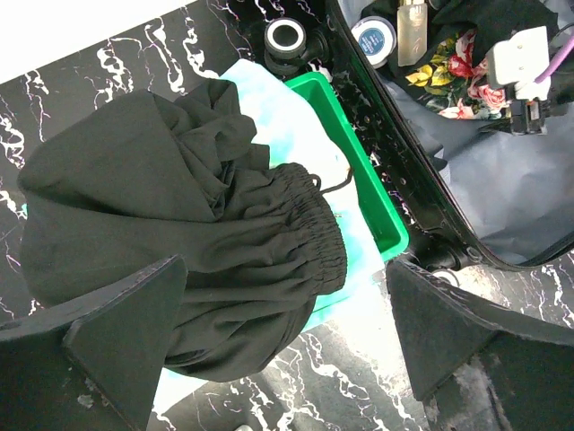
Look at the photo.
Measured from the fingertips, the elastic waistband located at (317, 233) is 14.8 centimetres away.
